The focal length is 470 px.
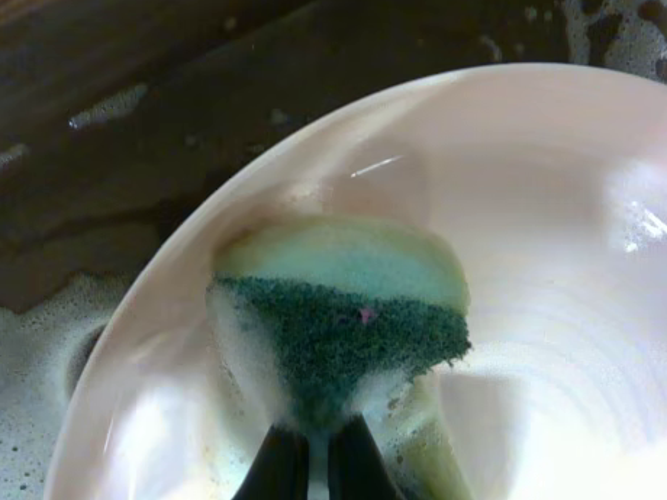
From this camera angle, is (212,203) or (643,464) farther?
(643,464)

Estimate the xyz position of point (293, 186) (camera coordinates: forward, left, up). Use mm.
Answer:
(99, 8, 13)

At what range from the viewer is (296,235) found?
0.313 feet

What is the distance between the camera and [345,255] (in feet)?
0.307

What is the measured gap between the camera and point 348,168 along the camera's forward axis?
0.100 metres

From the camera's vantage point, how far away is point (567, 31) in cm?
11.1

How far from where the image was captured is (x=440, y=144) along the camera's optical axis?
0.331 feet

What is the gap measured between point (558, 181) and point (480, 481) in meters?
0.073

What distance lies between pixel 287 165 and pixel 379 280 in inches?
1.18

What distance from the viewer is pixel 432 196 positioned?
0.342ft

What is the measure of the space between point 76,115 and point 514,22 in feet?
0.321

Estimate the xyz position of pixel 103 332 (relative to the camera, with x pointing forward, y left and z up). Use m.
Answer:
(0.096, 0.048, -0.017)

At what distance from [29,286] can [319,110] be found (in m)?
0.071

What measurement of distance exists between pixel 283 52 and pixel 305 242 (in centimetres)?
4.1

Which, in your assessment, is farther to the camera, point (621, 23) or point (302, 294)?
point (621, 23)

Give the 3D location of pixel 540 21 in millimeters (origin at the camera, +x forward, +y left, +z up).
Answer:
(110, -48, 53)

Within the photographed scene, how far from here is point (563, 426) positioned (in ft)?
0.378

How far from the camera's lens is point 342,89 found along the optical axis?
4.06 inches

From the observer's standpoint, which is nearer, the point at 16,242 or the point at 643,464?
the point at 16,242

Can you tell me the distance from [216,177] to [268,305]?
0.030 metres

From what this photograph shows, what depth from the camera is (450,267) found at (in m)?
0.105
